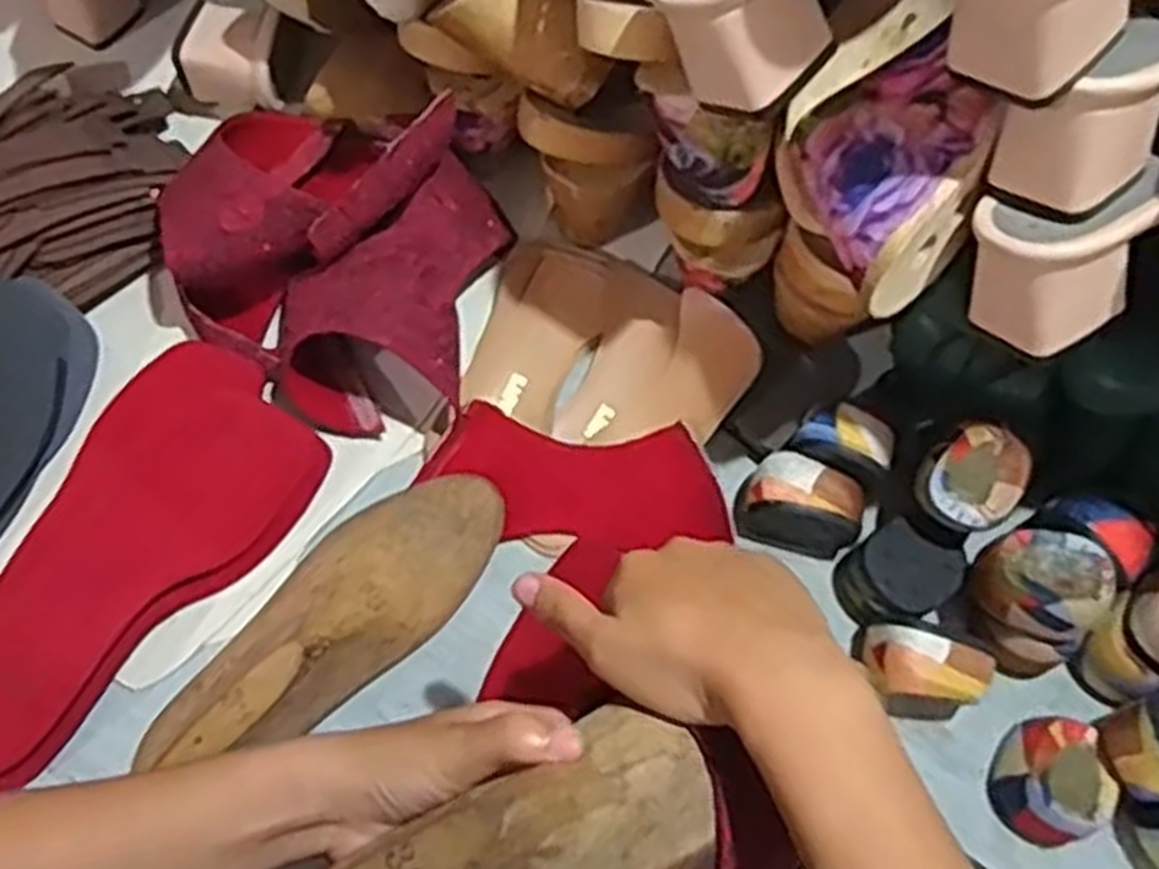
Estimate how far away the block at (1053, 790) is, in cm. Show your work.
Endpoints: (985, 787), (1120, 788)
True size: about 7.0 cm
Size in pixels = sqrt((1120 - 985)^2 + (788 - 787)^2) = 135 px
Focal length: about 1070 px
Depth = focal length * true size / size in pixels = 1070 * 7.0 / 135 = 55.5 cm
